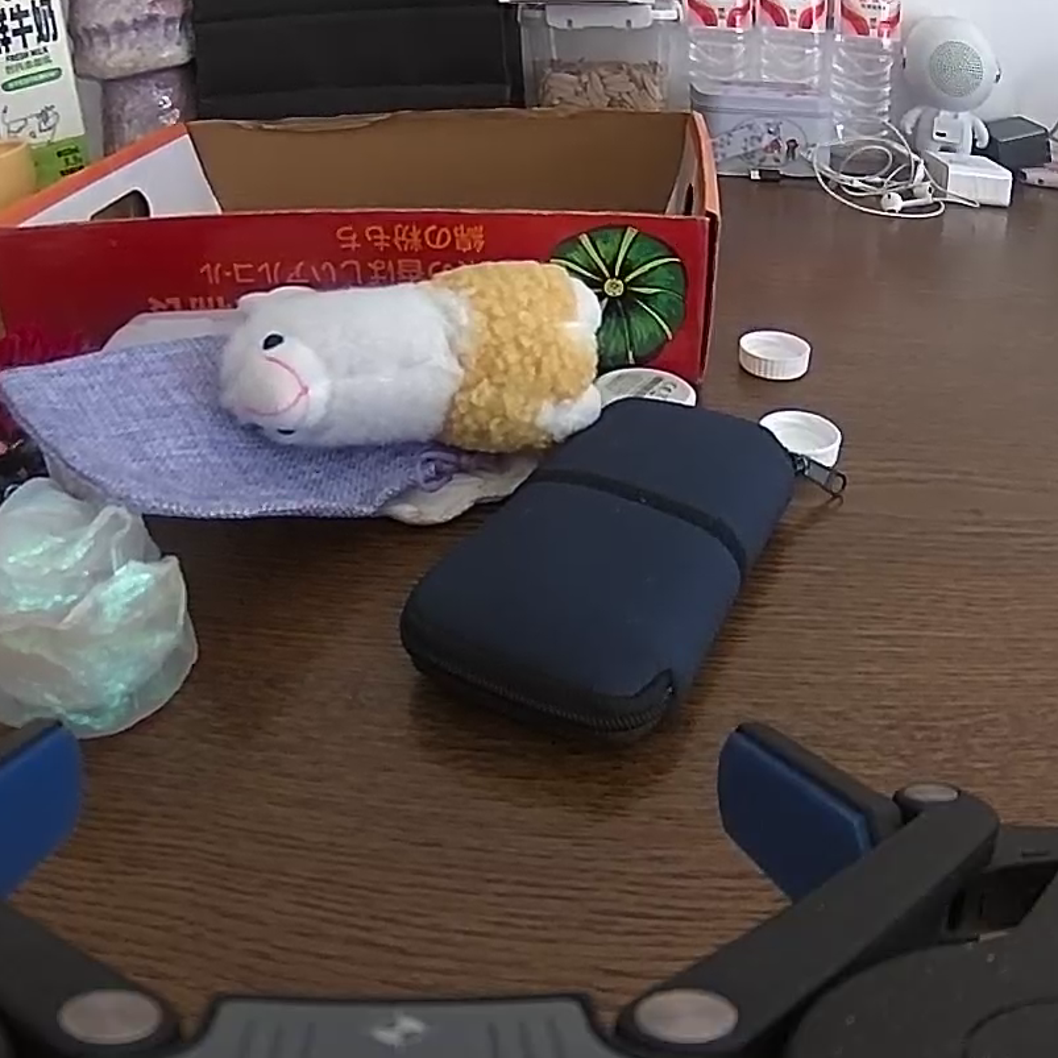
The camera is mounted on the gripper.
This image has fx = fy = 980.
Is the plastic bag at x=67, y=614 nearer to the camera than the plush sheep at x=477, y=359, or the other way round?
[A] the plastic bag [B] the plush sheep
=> [A] the plastic bag
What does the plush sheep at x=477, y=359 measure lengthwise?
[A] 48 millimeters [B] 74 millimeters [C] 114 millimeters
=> [C] 114 millimeters
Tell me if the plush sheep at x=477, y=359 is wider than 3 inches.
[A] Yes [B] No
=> [B] No
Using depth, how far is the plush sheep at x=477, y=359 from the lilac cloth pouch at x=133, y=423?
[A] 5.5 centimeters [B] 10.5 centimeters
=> [B] 10.5 centimeters
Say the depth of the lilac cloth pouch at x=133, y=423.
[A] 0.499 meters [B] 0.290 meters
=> [B] 0.290 meters
